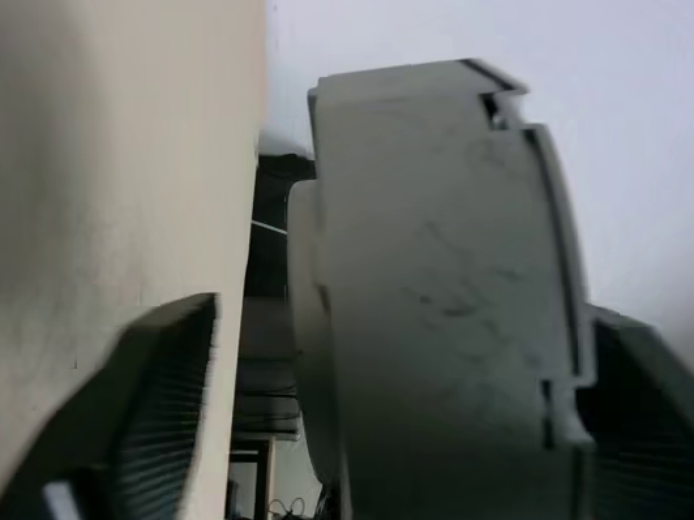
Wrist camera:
Prompt: hey which is further back, the spot at 356,274 or the spot at 93,42
Response: the spot at 93,42

Prompt: depth of the spot at 465,99
Response: 7.9 cm

Prompt: depth from camera for the spot at 356,166
Response: 7.4 cm

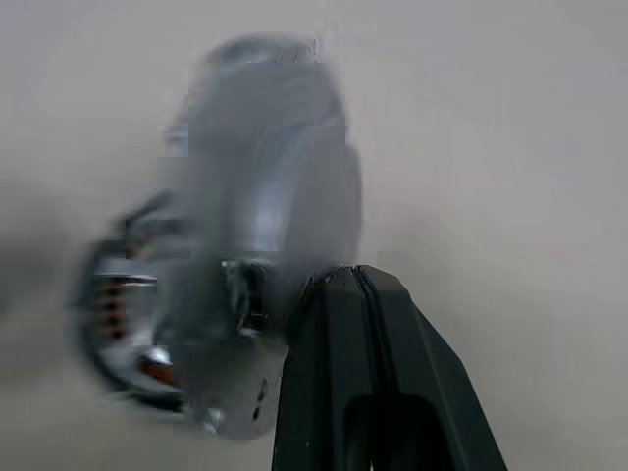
Prompt: depth of the spot at 259,234
Response: 7.6 cm

Prompt: depth from camera for the spot at 354,339
Response: 6.4 cm

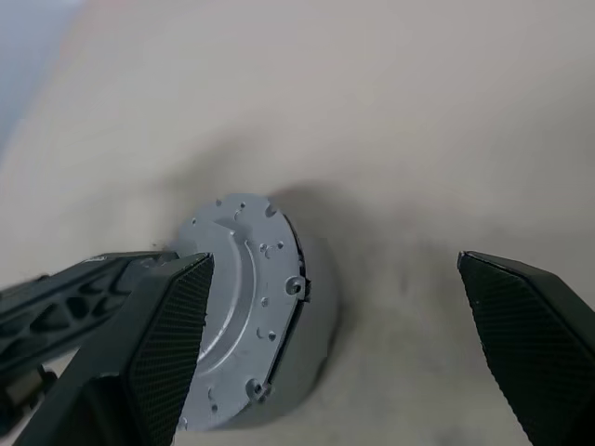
Prompt: depth of the spot at 153,314
Response: 6.5 cm

Prompt: depth from camera for the spot at 560,294
Response: 7.0 cm

